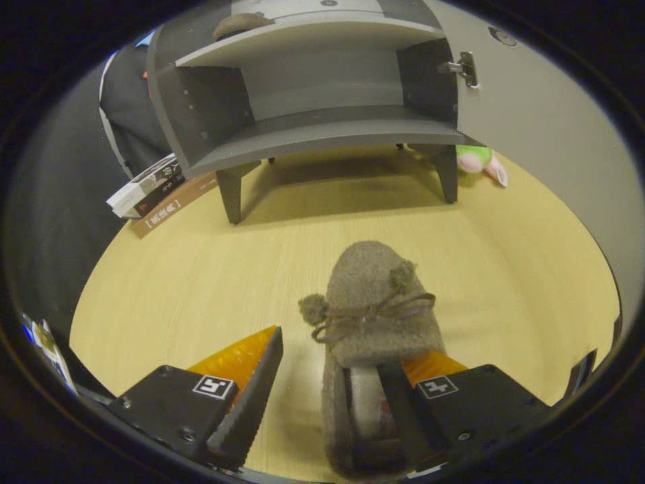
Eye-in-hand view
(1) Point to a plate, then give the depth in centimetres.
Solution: can't see any plate
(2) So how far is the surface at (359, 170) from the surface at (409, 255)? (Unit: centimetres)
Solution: around 24.5 cm
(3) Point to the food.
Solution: no food in view
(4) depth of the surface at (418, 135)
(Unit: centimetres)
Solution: around 19.4 cm
